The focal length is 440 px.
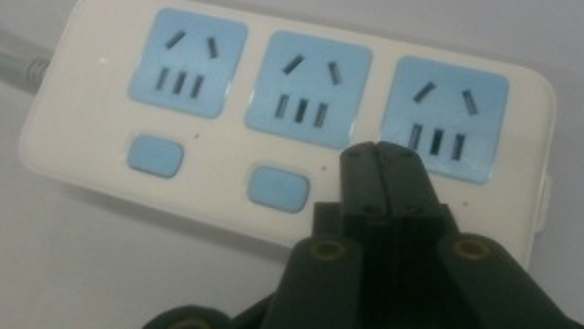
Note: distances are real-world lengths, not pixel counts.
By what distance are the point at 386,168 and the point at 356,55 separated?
5.6 cm

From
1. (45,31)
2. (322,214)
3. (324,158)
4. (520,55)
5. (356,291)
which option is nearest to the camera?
(356,291)

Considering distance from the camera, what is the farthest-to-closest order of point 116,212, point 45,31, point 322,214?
point 45,31, point 116,212, point 322,214

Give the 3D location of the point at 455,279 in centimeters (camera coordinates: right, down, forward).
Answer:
(2.4, 1.7, 6.3)

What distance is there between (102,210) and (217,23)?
0.085 m

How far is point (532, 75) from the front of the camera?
12.3 centimetres

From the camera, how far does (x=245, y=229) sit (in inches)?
5.24

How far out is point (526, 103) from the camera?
122 mm

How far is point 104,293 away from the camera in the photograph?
0.170m

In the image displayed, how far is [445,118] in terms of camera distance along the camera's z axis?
12.5 centimetres

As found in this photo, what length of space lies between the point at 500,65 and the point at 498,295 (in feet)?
0.291

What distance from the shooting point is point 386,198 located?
82 mm

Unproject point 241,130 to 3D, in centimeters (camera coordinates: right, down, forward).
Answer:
(-1.5, -1.1, 13.8)

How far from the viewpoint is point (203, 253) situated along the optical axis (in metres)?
0.165

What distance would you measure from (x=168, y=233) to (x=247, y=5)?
0.096 metres

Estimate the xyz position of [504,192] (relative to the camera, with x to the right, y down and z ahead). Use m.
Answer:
(0.060, 0.008, 0.118)

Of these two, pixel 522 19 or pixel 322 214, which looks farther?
pixel 522 19

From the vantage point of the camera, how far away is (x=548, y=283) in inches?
5.45

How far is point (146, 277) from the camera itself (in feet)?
0.552

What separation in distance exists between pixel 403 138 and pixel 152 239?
10.1 centimetres

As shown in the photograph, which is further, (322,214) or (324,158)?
(324,158)

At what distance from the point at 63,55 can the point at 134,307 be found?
9.3cm

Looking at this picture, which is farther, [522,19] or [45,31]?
[45,31]
